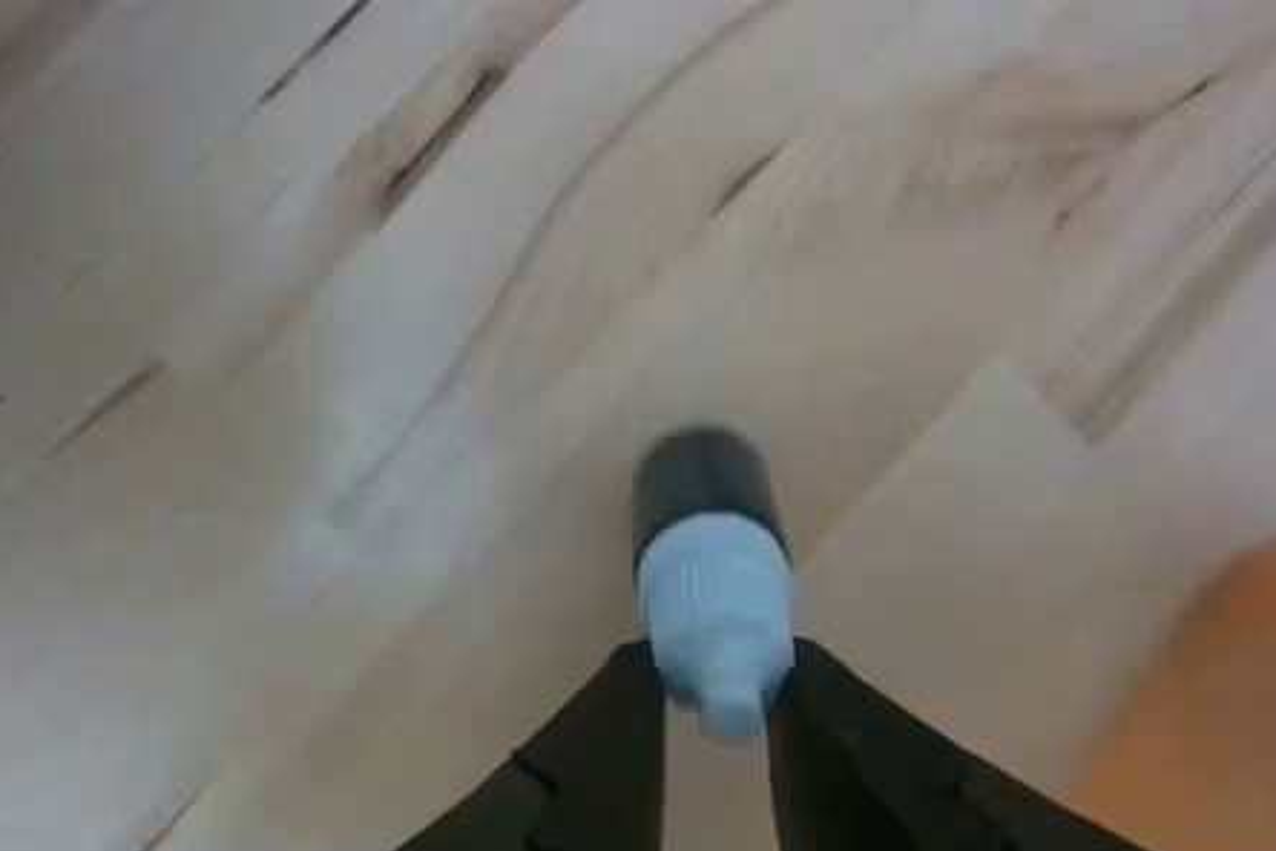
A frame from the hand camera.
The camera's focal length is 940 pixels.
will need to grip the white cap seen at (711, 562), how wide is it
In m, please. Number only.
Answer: 0.015
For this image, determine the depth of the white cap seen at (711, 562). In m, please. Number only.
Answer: 0.103
